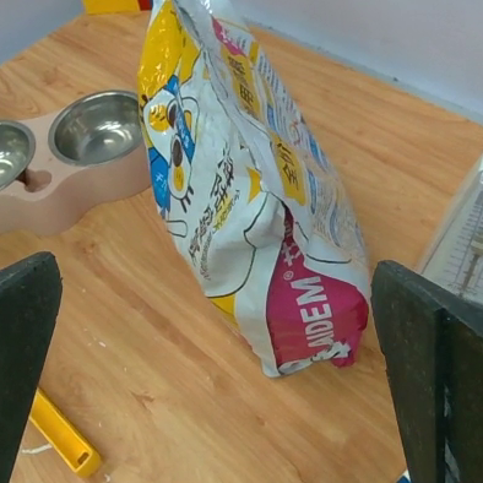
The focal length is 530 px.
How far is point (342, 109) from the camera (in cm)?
69.3
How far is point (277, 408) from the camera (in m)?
0.470
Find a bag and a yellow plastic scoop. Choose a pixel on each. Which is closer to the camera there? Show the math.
Bag: pixel (249, 193), depth: about 31.4 cm
Yellow plastic scoop: pixel (47, 417), depth: about 47.3 cm
Comparison: 31.4 < 47.3
Closer: bag
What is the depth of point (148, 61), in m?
0.458
